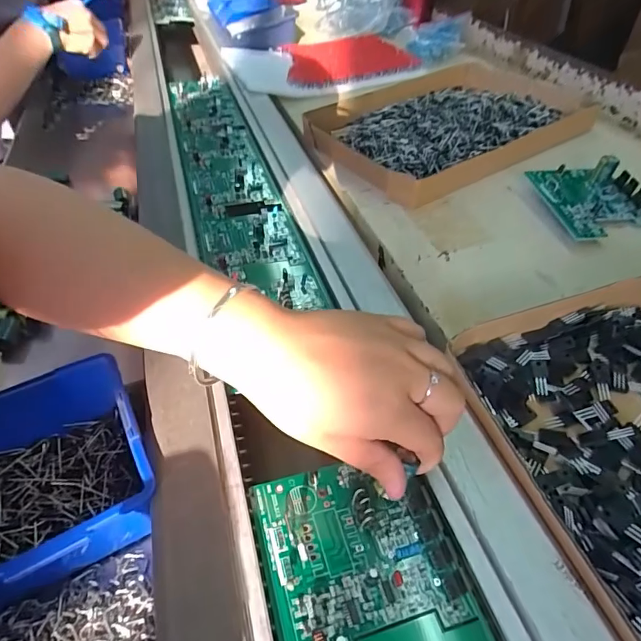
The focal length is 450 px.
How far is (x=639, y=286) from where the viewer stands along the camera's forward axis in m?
0.336

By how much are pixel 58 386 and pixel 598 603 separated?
326 millimetres

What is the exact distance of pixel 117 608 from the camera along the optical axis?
0.248 meters

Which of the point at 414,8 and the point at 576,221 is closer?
the point at 576,221

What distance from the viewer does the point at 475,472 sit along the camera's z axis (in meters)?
0.256

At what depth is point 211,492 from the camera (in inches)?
9.54

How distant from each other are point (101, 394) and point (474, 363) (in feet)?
0.839

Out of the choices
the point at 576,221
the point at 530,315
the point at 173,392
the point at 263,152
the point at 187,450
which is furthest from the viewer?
the point at 263,152

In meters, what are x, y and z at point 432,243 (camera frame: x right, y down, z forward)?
(0.107, -0.074, 0.436)

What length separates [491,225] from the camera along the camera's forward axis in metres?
0.455

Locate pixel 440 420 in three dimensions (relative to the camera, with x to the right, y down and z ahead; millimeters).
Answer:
(62, 51, 233)

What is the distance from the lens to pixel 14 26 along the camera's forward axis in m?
0.667

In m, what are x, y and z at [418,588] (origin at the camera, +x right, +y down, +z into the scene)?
(0.048, 0.131, 0.223)

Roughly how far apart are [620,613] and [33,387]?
343 millimetres

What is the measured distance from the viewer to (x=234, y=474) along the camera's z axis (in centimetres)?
25.7

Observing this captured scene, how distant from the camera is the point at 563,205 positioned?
0.438 meters

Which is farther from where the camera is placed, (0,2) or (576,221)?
(0,2)

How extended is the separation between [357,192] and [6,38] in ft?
1.967

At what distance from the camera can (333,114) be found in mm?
620

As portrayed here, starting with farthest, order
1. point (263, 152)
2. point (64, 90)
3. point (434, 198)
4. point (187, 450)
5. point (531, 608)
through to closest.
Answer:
point (64, 90), point (263, 152), point (434, 198), point (187, 450), point (531, 608)

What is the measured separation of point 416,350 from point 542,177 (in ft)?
1.120

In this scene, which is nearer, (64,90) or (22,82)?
(22,82)

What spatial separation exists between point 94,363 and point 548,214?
1.371 ft
